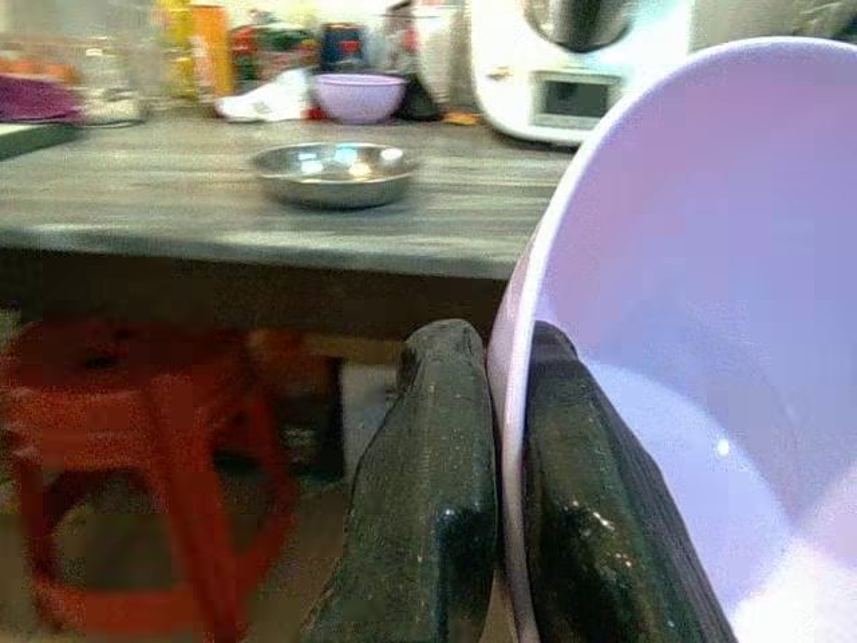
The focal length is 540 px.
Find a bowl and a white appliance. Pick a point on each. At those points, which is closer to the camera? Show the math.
Bowl: at (355, 99), depth: about 81.8 cm
White appliance: at (552, 73), depth: about 74.3 cm
Comparison: 74.3 < 81.8
Answer: white appliance
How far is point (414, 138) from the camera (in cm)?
79.3
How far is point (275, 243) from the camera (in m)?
0.396
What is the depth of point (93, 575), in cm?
90.5
